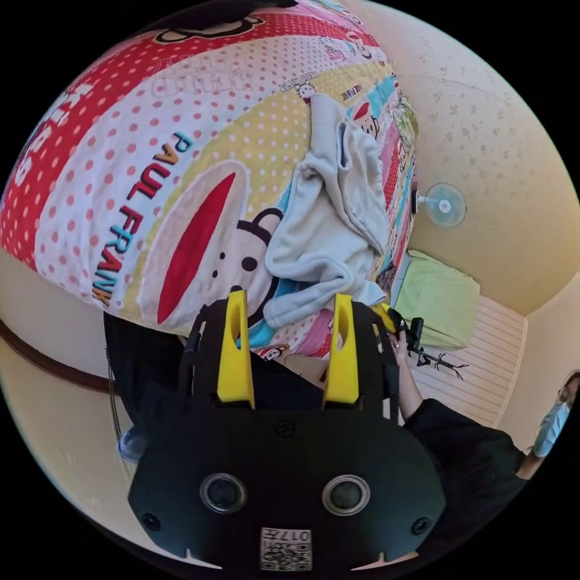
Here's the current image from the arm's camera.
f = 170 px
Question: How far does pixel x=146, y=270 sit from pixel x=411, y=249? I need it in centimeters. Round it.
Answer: 234

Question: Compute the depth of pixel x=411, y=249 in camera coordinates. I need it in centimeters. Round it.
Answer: 175

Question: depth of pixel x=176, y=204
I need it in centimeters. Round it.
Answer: 11

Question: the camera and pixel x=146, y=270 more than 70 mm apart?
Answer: Yes

